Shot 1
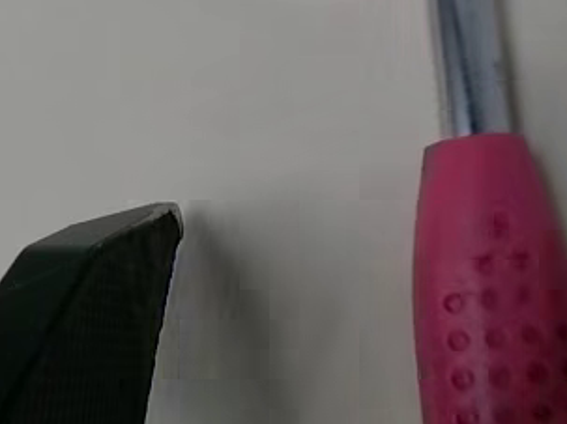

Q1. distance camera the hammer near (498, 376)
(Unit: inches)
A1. 3.5 inches

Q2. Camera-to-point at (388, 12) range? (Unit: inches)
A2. 4.4 inches

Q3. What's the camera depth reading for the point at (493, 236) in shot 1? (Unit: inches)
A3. 3.6 inches

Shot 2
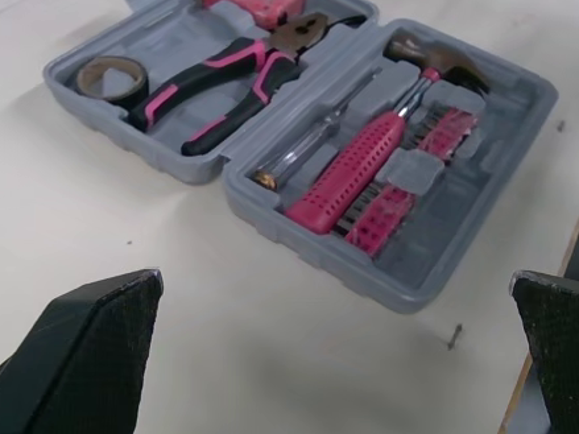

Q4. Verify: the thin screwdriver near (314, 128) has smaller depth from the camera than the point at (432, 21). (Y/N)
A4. Y

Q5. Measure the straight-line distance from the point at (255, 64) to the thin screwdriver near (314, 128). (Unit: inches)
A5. 2.6 inches

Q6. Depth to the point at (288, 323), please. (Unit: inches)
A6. 8.8 inches

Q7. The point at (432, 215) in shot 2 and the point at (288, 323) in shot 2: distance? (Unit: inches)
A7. 3.7 inches

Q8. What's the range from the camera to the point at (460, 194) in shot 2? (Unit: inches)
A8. 10.7 inches

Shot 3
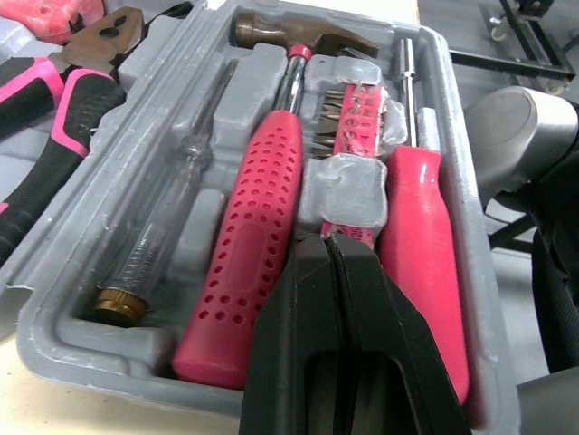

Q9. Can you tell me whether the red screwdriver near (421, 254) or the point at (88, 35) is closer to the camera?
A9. the red screwdriver near (421, 254)

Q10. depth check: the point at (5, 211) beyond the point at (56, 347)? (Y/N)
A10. Y

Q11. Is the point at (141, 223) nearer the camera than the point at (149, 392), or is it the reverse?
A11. the point at (149, 392)

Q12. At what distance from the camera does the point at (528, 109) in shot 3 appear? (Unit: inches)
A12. 9.8 inches

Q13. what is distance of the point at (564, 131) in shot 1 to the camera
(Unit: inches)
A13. 4.1 inches

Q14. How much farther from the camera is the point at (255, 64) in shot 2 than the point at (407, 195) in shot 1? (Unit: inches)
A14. 8.6 inches

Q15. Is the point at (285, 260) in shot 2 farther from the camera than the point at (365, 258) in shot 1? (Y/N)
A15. Y

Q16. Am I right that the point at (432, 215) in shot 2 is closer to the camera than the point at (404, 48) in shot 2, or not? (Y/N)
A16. Y

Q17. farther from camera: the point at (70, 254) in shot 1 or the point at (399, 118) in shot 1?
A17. the point at (399, 118) in shot 1

